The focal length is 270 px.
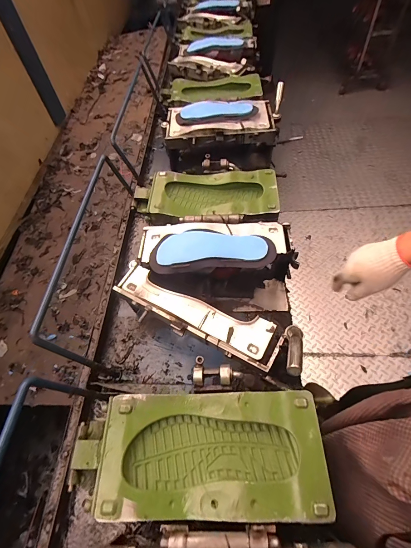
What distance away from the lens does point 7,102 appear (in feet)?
3.697

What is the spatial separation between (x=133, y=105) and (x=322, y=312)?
1.506 m

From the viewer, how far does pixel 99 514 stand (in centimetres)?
39.0

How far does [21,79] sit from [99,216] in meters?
0.715

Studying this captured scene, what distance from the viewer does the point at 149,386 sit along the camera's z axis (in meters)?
0.619

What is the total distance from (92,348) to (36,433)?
818 millimetres

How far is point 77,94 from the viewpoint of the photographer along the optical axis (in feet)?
5.256

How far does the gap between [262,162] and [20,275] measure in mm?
1028

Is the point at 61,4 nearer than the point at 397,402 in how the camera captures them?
No

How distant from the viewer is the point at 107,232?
106.2 centimetres

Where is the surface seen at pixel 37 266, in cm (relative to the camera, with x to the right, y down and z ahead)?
(-63.3, -2.7, 103.7)

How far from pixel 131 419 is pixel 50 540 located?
11.07 inches

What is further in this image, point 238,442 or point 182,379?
point 182,379

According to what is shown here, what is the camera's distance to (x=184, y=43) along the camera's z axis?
1393mm

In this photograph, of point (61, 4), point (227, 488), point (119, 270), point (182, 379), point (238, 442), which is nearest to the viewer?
point (227, 488)

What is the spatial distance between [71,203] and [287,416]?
1136 mm

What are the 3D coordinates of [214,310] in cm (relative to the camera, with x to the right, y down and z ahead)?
(1.9, 7.4, 56.3)

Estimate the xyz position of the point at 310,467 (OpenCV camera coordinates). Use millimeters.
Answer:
(154, 286, 405)

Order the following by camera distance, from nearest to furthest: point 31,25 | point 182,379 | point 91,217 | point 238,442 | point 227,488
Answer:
point 227,488 < point 238,442 < point 182,379 < point 91,217 < point 31,25

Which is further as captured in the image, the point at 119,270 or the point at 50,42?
the point at 50,42

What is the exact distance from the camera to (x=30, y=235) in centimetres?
113.0

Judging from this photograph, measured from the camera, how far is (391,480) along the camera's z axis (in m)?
0.367

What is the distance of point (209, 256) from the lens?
60.3cm
